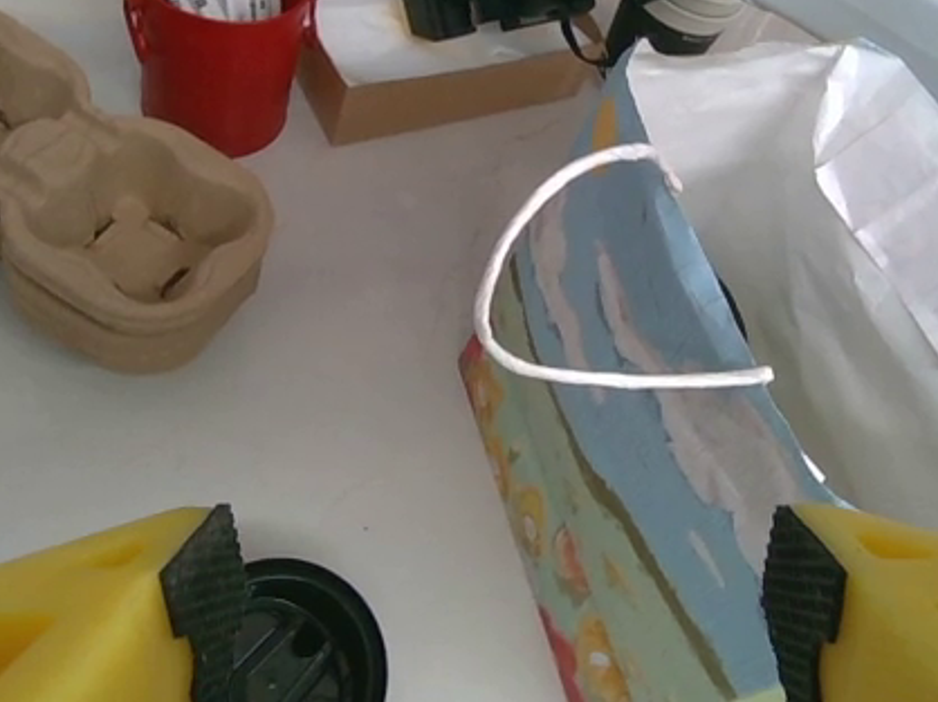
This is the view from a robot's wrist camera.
<question>Teleop check — nudging the hand 87 millimeters forward, would it still be short of the black lid at pixel <270, 671>?
(A) Yes (B) No</question>
<answer>A</answer>
<question>My camera shows the black lid at pixel <270, 671>; should I move up or down in this frame to point straight at it?
(A) up (B) down</question>
<answer>B</answer>
<question>What's the along-axis gap between the gripper tips and the bag at pixel <665, 425>?
(A) 101 millimeters (B) 276 millimeters (C) 167 millimeters</question>
<answer>C</answer>
<question>Would you need to slide right to line up with the bag at pixel <665, 425>?
(A) No (B) Yes</question>
<answer>B</answer>
<question>How far left or right of the fingertips is the black lid at pixel <270, 671>?
(A) left: 90 millimeters (B) right: 90 millimeters</question>
<answer>A</answer>
